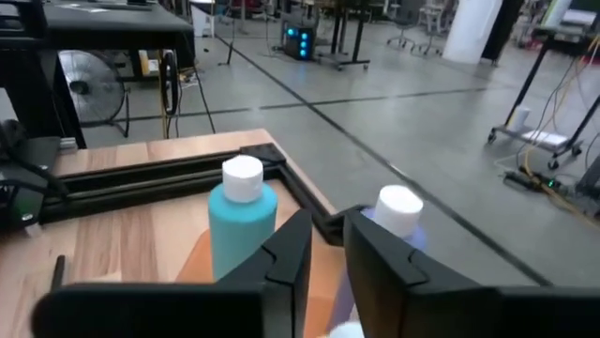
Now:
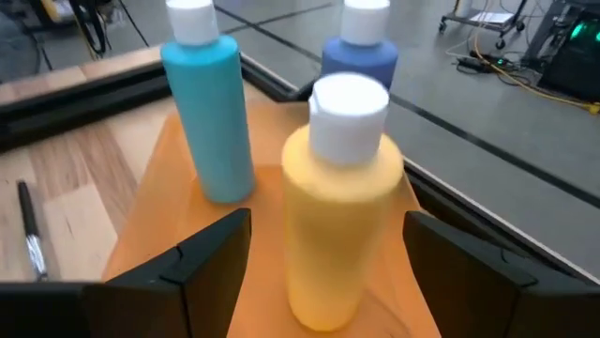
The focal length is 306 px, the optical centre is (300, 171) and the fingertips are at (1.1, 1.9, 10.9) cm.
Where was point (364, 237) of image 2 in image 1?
out of view
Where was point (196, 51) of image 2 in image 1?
[238, 206]
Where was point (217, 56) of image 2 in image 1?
[254, 215]
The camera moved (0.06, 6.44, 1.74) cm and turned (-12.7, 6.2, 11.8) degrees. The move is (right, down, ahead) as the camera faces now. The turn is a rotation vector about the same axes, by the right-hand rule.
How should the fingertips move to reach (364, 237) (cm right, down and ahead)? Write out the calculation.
In image 1: out of view, so can't triangulate
Depth by eye: about 12.9 cm
Right of the camera = (x - centre x) * depth / focal length = (364 - 300) * 12.9 / 306 = 2.7 cm
Down from the camera = (y - centre y) * depth / focal length = (237 - 171) * 12.9 / 306 = 2.8 cm
From the fingertips = (right, down, depth) - fingertips = (2.7, 2.8, 12.9) - (1.1, 1.9, 10.9) = (1.6, 0.9, 2.0) cm
Is that point where the fingertips would close? no
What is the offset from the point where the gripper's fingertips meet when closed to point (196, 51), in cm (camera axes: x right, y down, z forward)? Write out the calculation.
In image 1: (238, 206)
Lens distortion: small
Corrected for the turn = (238, 206) rotated by (12.7, -6.2, -11.8) degrees = (205, 154)
Parallax in y = 154 - 51 = 103 px
Pixels from centre = 154 - 171 = -17 px
Depth = (focal length * move down - pixels from centre * move ahead) / parallax = (306 * 6.44 - (-17) * 1.74) / 103 = (1970.64 - (-29.58)) / 103 = 2000.22 / 103 = 19.4 cm
Right of the camera = (x - centre x) * depth / focal length = (196 - 300) * 19.4 / 306 = -6.6 cm
Down from the camera = (y - centre y) * depth / focal length = (51 - 171) * 19.4 / 306 = -7.6 cm
From the fingertips = (right, down, depth) - fingertips = (-6.6, -7.6, 19.4) - (1.1, 1.9, 10.9) = (-7.7, -9.5, 8.5) cm
Is that point where the fingertips would close? no
